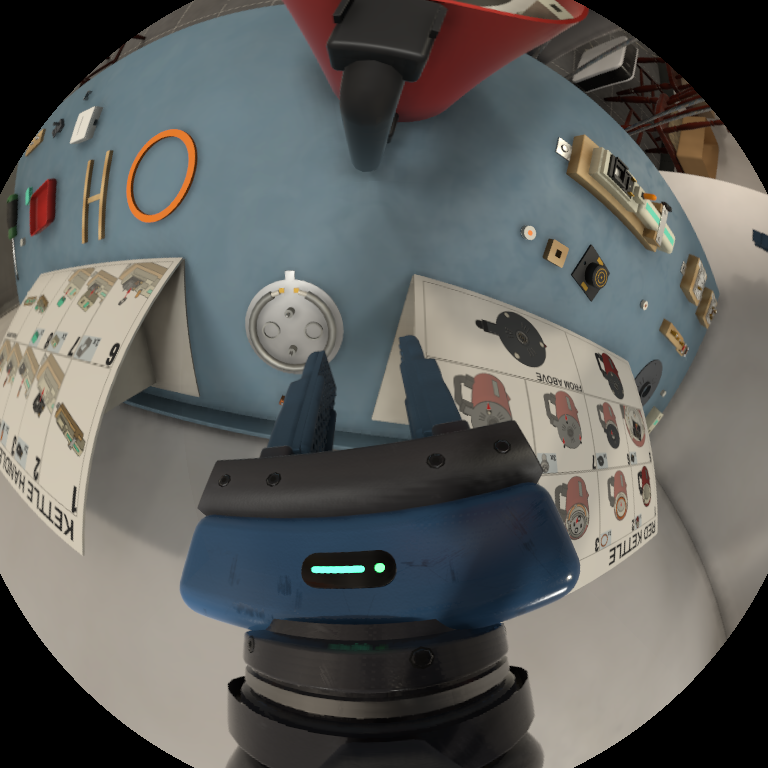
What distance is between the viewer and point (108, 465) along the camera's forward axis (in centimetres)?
18.6

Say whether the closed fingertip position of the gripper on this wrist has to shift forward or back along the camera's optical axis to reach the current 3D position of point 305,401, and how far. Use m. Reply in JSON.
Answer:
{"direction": "back", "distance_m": 0.046}

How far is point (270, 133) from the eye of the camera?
142 millimetres

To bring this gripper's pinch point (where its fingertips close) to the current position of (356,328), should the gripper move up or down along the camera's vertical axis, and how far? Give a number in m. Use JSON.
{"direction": "up", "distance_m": 0.047}

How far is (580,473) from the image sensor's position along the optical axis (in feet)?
0.611

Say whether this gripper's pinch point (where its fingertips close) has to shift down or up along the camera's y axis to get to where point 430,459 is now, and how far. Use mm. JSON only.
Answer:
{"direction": "down", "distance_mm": 31}

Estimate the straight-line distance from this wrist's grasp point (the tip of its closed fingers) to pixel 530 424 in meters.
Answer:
0.149

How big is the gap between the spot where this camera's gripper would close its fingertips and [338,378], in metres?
0.157

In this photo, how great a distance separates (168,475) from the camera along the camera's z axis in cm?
22.3

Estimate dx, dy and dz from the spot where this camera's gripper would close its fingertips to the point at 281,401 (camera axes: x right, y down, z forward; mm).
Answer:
(-117, 34, 151)

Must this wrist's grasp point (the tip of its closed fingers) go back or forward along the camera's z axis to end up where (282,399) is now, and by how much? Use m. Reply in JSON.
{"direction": "forward", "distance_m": 0.152}

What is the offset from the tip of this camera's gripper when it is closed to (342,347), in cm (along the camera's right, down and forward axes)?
(-3.5, -2.8, 12.8)

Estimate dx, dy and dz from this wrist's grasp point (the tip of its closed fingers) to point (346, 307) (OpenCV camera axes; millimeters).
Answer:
(-28, -66, 102)

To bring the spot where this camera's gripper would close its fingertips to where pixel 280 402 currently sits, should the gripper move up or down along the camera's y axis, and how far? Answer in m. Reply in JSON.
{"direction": "down", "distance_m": 0.035}

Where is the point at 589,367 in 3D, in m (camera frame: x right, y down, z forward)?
(0.263, -0.021, 0.257)

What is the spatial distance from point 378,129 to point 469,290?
0.647ft

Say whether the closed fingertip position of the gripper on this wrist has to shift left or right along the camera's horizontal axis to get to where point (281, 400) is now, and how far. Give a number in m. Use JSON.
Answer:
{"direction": "left", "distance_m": 0.116}

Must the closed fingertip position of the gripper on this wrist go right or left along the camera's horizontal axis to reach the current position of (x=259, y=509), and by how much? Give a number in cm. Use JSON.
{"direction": "left", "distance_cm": 2.1}
